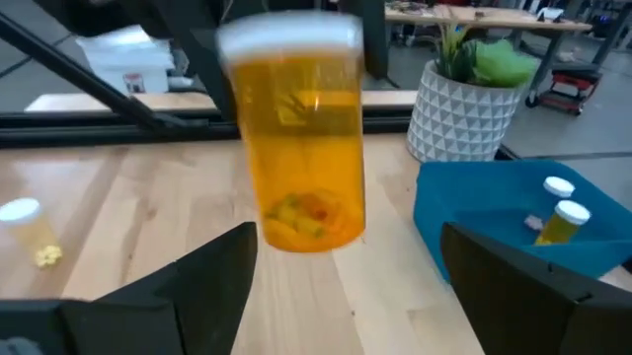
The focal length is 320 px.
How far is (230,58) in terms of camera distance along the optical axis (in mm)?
90

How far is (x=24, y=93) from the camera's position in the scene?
89.82 inches

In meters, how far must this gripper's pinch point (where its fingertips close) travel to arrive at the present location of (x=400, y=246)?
0.243

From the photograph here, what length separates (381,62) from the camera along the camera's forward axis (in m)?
0.100

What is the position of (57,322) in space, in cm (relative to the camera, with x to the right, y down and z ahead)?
(-2.9, 1.6, 3.5)

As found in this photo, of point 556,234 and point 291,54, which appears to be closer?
point 291,54

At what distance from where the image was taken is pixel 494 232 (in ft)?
1.187

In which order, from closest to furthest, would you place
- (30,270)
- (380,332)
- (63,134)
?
1. (380,332)
2. (30,270)
3. (63,134)

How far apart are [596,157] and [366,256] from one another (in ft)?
8.980

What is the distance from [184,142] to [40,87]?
275.3cm

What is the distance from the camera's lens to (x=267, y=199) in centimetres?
9.6

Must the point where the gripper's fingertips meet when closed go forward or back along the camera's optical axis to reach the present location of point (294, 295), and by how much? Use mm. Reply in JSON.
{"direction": "forward", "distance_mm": 169}

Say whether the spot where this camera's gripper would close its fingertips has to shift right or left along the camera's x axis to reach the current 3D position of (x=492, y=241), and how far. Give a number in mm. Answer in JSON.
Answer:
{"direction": "right", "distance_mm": 38}

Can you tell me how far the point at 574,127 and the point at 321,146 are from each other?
3312 millimetres

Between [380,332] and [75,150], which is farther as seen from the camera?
[75,150]

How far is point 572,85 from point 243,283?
3679 millimetres

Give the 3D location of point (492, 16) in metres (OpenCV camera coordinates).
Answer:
(1.257, -1.172, 2.271)

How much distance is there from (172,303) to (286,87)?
0.057 m

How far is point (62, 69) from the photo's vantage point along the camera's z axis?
379 mm

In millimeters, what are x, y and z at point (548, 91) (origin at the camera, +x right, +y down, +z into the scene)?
(2124, -810, 2903)

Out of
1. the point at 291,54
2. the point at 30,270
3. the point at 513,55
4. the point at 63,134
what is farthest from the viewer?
the point at 63,134

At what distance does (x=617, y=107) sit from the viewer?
3.047 metres

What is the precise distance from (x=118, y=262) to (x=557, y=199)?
18.48 inches

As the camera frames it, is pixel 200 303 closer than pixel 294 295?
Yes

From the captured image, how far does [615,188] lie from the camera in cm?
193.3

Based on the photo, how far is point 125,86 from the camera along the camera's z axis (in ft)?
6.292

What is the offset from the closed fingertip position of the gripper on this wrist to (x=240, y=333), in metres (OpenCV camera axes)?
(-0.070, 0.102, 0.138)
